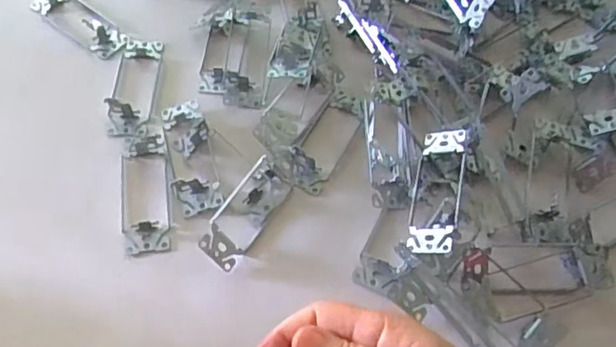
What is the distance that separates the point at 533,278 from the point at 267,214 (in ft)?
0.679

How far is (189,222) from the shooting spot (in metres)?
0.434

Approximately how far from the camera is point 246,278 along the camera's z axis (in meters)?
0.407

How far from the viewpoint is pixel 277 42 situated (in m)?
0.505

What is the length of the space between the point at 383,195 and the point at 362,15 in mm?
178

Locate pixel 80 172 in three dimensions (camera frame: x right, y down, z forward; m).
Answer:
(-0.184, -0.001, 0.452)

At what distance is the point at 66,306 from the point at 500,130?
0.374 meters

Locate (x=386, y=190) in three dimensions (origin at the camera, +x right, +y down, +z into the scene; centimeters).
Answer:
(6.2, 1.4, 44.6)

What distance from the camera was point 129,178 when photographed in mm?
450

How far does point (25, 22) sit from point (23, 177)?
170 mm

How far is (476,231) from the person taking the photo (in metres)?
0.425

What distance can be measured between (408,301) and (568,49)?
0.300 m

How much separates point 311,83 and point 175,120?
124mm

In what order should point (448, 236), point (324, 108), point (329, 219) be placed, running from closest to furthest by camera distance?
point (448, 236)
point (329, 219)
point (324, 108)

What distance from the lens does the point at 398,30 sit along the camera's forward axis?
507 mm

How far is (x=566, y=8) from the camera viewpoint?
0.567m

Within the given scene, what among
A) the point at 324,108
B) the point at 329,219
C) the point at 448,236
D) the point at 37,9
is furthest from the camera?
the point at 37,9

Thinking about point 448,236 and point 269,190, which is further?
point 269,190

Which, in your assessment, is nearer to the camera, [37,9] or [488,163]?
[488,163]

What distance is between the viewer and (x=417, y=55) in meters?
0.488

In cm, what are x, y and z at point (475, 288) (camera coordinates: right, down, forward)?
(12.1, 8.3, 40.2)

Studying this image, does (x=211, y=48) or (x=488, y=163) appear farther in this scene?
(x=211, y=48)

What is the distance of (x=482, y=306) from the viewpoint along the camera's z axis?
40.0cm
